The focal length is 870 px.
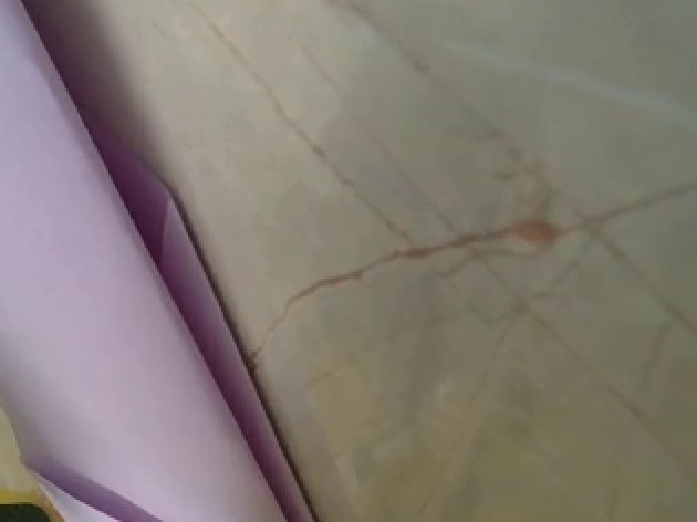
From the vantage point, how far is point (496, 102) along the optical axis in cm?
4.7

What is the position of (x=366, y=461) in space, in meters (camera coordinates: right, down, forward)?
(0.001, 0.017, 0.071)

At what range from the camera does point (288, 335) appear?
7.2cm

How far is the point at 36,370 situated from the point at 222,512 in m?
0.036

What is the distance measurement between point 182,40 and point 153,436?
0.048m

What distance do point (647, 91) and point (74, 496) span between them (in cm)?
10.9

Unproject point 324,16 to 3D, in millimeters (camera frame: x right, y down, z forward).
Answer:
(-2, -15, 54)

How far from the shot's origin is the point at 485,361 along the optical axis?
0.184 ft

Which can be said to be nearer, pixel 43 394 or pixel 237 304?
pixel 237 304

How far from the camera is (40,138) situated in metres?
0.083

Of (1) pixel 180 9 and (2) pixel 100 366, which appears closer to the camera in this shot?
(1) pixel 180 9

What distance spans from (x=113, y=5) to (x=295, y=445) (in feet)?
0.134

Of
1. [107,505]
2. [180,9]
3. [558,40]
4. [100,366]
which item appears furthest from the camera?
[107,505]

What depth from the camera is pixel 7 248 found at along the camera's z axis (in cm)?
9.8

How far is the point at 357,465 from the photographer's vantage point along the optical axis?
2.85 inches

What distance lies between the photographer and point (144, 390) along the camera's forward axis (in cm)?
9.1

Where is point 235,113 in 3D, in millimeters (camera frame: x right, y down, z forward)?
(-8, -11, 64)

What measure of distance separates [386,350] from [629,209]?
2.3 cm

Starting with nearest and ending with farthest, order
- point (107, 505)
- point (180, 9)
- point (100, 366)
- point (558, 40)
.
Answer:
point (558, 40), point (180, 9), point (100, 366), point (107, 505)

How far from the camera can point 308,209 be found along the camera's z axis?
63 mm

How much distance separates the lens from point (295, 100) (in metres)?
0.059
